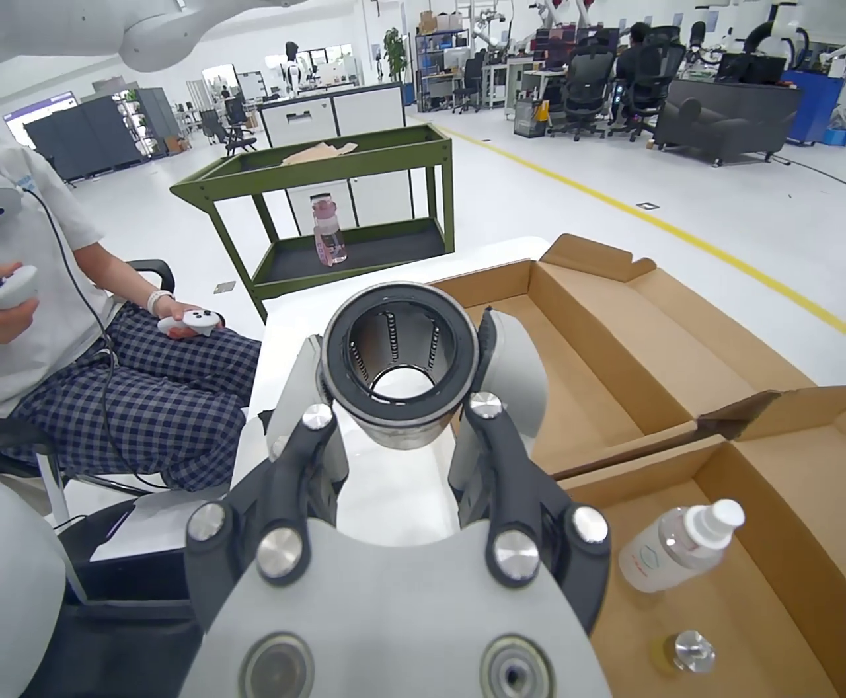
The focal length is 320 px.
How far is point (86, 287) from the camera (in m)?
0.570
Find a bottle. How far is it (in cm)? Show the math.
Pixel: (685, 541)
Edges: (668, 511), (697, 574)
Size in pixels = sqrt((697 - 668)^2 + (574 - 511)^2) = 69 px
Real size ≈ 4.0 cm
Depth = focal length * real size / size in pixels = 320 * 4.0 / 69 = 18.6 cm
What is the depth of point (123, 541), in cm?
54.0
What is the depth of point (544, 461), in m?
0.326
